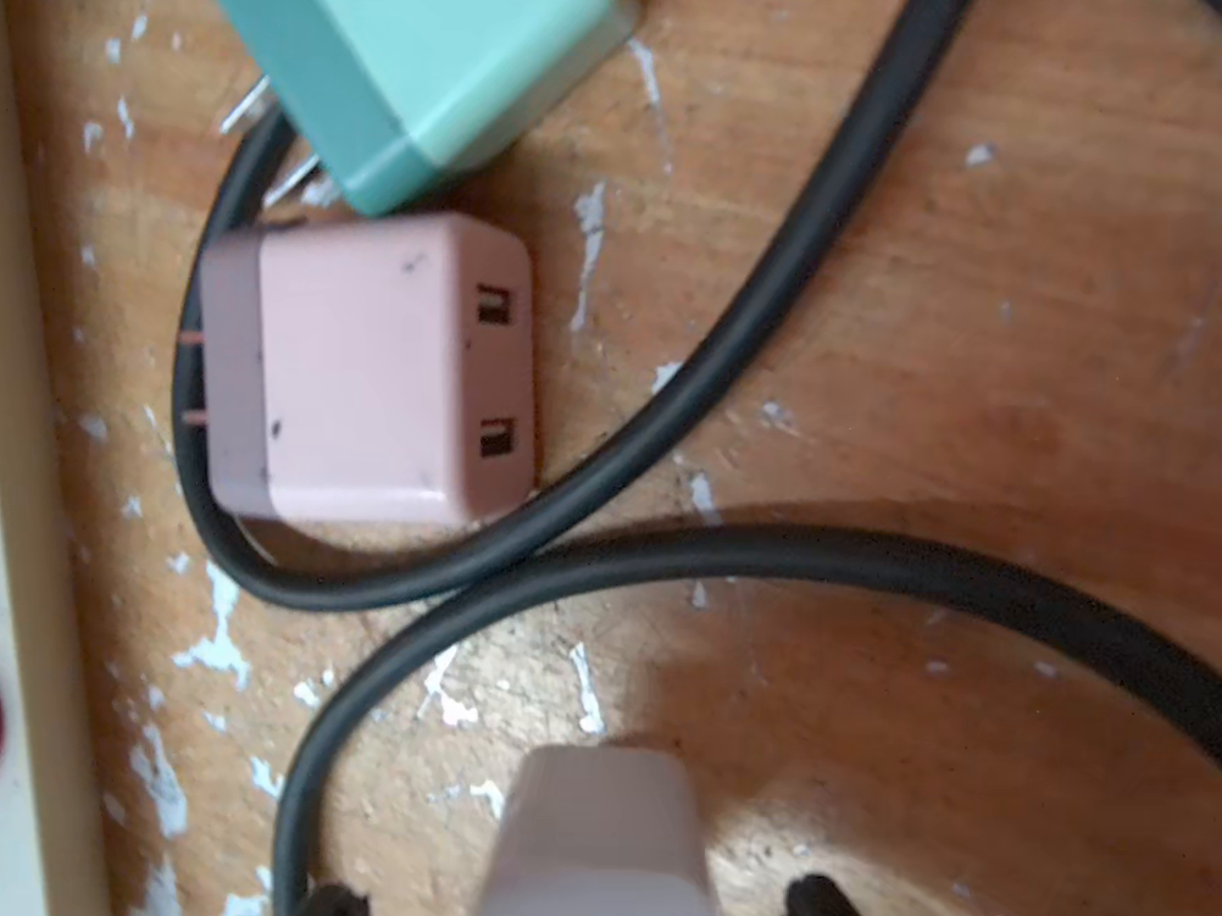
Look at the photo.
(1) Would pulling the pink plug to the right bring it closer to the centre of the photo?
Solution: yes
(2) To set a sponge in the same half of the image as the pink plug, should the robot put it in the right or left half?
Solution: left
